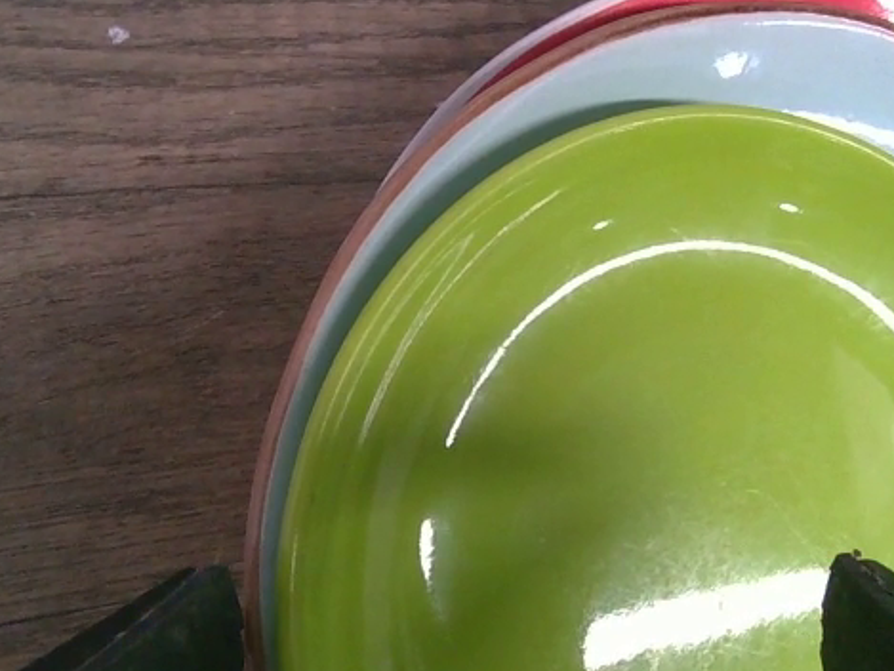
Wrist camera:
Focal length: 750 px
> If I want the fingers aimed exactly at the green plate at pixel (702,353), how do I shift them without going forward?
3.2 centimetres right, 1.1 centimetres up
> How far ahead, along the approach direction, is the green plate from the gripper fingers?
about 5.2 centimetres
